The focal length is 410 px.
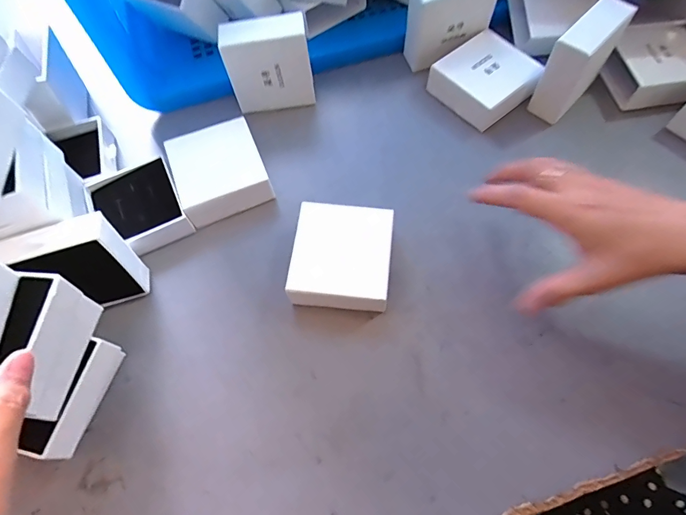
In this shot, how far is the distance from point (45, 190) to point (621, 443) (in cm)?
52.3

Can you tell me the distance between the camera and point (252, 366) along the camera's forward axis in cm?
36.8

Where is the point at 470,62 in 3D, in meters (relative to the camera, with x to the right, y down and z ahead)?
(0.145, -0.221, 0.463)

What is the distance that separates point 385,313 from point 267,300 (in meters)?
0.11

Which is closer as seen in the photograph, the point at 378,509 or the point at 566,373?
the point at 378,509

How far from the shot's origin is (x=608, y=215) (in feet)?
0.94

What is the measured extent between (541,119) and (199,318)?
43.2 centimetres

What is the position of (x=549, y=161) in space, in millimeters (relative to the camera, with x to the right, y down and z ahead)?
(167, -78, 331)

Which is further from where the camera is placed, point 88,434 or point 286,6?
point 286,6

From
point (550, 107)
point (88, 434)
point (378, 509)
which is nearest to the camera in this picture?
point (378, 509)

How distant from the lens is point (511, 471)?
1.084ft

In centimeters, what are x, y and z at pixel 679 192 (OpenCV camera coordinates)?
(40.1, -7.7, 48.6)

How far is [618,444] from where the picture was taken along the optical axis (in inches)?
13.21

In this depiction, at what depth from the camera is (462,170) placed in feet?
1.59

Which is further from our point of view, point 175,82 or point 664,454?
point 175,82

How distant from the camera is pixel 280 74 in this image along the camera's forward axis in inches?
17.91

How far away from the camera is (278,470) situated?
33.6cm

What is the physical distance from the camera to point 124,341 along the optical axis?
38.8cm

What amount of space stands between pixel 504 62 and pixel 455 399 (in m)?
0.37

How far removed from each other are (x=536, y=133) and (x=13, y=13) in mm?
885

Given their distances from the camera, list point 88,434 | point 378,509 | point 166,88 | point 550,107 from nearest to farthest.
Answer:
1. point 378,509
2. point 88,434
3. point 550,107
4. point 166,88

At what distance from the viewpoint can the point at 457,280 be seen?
0.40m

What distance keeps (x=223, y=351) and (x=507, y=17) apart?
0.53 meters
